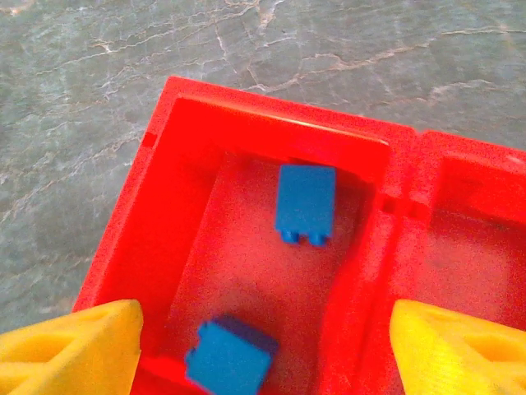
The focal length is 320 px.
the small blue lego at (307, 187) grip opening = 32 millimetres.
